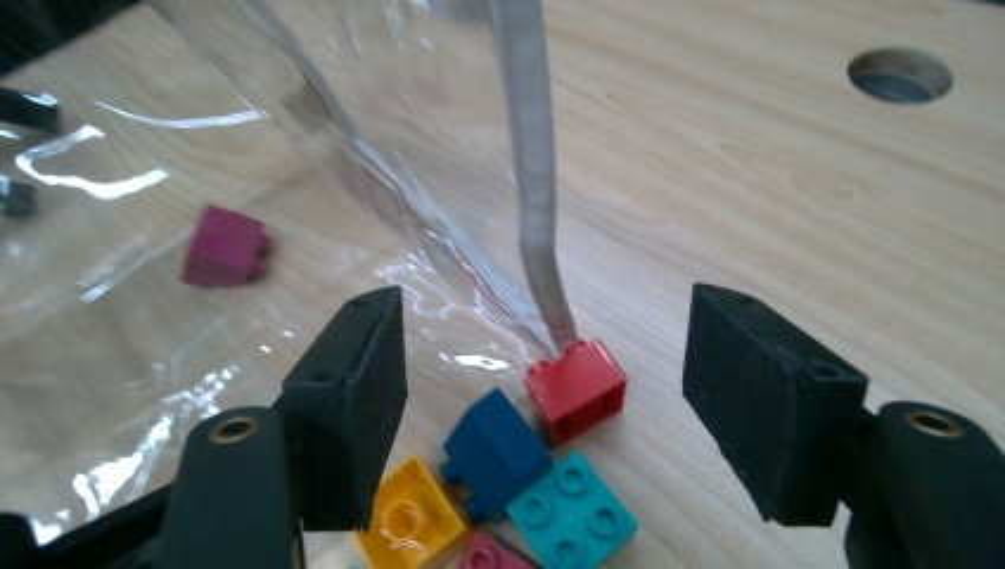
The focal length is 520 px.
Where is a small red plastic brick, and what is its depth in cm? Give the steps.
Location: (577, 385)
Edge pixels: (540, 409), (617, 366)
Span in pixels = √((617 − 540)² + (409 − 366)²) = 88 px
True span ≈ 3.1 cm
Distance from the camera = focal length × true span / span in pixels = 520 × 3.1 / 88 = 18.3 cm
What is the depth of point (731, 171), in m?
0.259
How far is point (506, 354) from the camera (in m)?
0.222
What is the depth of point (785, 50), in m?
0.302
